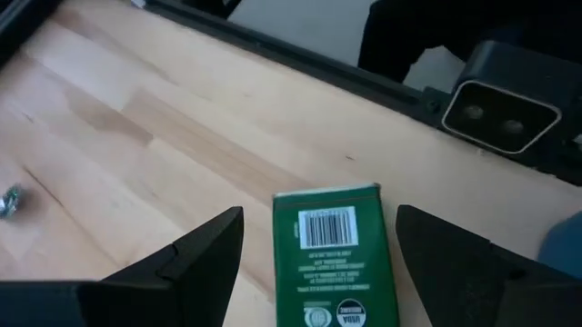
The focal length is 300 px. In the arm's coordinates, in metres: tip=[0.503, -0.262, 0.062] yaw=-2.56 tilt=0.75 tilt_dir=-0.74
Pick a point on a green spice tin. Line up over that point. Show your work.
Green spice tin: pixel (335, 254)
Going straight down, the gripper lands at: (333, 233)
Gap right in the picture: about 0.001 m
Gap up in the picture: about -0.010 m
Picture right, in the arm's axes = (cos(yaw), sin(yaw)) = (cos(-2.56), sin(-2.56)) = (-0.836, -0.549)
Picture up, in the arm's axes = (-sin(yaw), cos(yaw)) = (0.549, -0.836)
Move = gap right * picture right + gap up * picture up = 0.001 * (-0.836, -0.549) + (-0.010) * (0.549, -0.836) = (-0.006, 0.008) m
Goal = tip + move = (0.503, -0.262) + (-0.006, 0.008) = (0.497, -0.254) m
Distance to move = sqrt((-0.006)^2 + 0.008^2) = 0.010 m
Lined up before moving (within 0.02 m)? 0.010 < 0.02, so yes
